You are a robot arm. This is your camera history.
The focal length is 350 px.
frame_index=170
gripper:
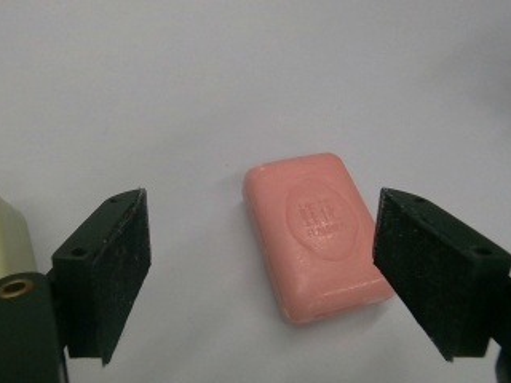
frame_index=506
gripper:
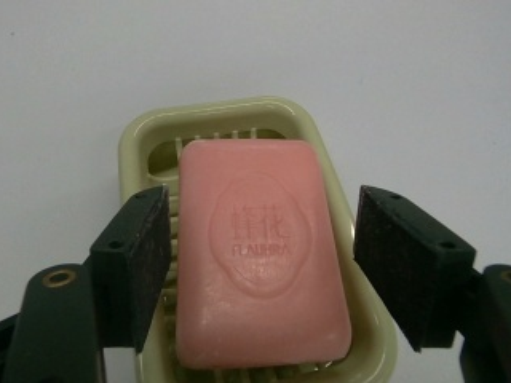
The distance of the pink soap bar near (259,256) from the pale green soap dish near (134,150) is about 6.9 centimeters.
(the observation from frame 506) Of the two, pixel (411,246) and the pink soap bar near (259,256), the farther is the pink soap bar near (259,256).
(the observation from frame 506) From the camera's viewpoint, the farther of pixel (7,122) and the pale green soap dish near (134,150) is pixel (7,122).
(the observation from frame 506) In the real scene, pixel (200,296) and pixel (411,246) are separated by 5.7 centimeters, point to point.
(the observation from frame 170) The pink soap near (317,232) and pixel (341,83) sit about 14.4 centimeters from each other.
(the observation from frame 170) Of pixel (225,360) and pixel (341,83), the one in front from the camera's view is pixel (225,360).
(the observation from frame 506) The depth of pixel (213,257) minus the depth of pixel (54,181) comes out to -5.5 centimeters.
